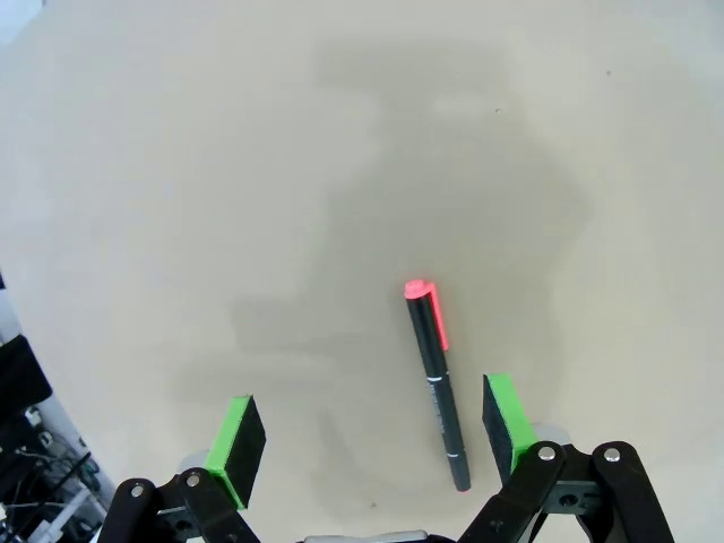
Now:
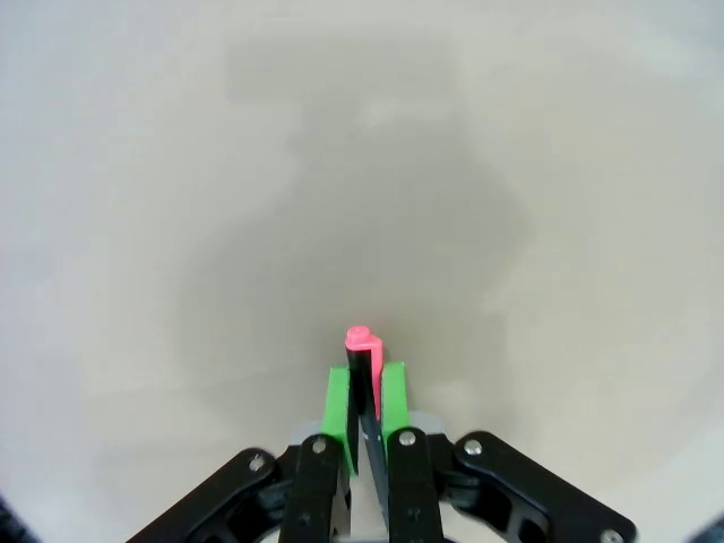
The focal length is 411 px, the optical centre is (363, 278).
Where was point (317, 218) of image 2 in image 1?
[462, 176]
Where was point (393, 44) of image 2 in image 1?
[533, 40]
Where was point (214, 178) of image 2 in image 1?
[375, 132]
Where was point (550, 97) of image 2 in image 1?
[651, 99]
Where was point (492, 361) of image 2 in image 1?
[589, 320]
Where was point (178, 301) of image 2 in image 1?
[325, 237]
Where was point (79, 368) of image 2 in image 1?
[206, 297]
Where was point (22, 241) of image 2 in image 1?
[166, 173]
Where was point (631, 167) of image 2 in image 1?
[711, 165]
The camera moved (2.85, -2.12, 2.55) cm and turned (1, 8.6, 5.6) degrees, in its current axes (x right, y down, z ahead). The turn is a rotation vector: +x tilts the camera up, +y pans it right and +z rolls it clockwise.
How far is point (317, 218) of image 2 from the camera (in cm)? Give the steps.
Match in image 1: (462, 176)
Lens distortion: small
Without the rotation = (462, 176) rotated by (-1, -8.6, -5.6) degrees = (389, 180)
Shift in x = 389 - 317 = 72 px
Pixels from centre = 389 - 363 = 26 px
Depth = (focal length · move right - pixels from centre · move ahead) / shift = (411 · 2.85 - 26 · 2.55) / 72 = (1171.35 - 66.3) / 72 = 1105.05 / 72 = 15.3 cm
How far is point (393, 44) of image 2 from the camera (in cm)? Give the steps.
Match in image 1: (533, 40)
Lens distortion: too large to triangulate
Estimated depth ≈ 12.5 cm
